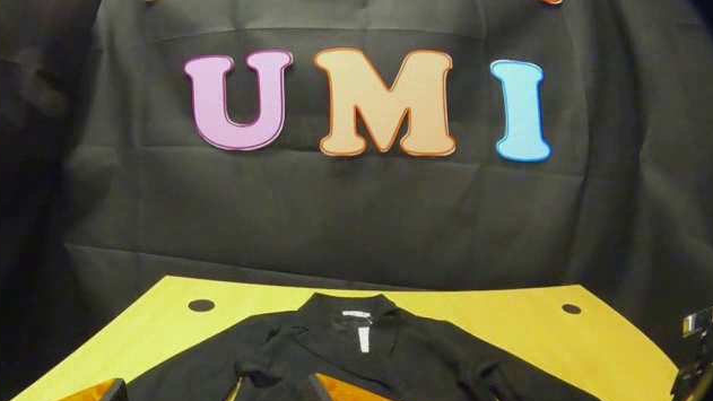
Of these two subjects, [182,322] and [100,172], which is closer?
[182,322]

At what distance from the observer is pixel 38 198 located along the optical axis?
24.77 inches

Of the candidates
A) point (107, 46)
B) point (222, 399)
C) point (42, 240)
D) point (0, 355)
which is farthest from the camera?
point (107, 46)

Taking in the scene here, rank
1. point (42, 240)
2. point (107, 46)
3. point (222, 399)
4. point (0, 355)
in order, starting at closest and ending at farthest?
point (222, 399)
point (0, 355)
point (42, 240)
point (107, 46)

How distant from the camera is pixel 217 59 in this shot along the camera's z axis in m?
0.846

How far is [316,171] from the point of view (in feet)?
2.896

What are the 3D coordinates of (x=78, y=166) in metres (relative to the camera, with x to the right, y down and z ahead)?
(-0.769, -0.121, 0.783)

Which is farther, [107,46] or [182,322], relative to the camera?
[107,46]

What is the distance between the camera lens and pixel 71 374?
31.3 centimetres

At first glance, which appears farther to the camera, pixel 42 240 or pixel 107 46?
pixel 107 46

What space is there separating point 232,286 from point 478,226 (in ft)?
1.996

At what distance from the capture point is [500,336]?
0.601 metres

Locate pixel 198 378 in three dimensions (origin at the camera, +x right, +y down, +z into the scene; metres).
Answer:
(-0.185, 0.268, 0.380)

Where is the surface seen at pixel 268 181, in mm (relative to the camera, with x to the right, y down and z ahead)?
(-222, -56, 888)

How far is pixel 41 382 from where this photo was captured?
0.896 ft

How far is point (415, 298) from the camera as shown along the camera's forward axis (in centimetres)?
74.5

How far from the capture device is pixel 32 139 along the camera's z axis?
0.584 m

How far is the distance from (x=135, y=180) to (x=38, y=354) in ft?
2.110

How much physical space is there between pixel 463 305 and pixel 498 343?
0.538 feet

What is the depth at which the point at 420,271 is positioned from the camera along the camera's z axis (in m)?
0.890

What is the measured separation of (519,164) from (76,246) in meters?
1.253

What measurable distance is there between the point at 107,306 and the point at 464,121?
1171 millimetres

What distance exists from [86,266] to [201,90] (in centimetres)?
69.0
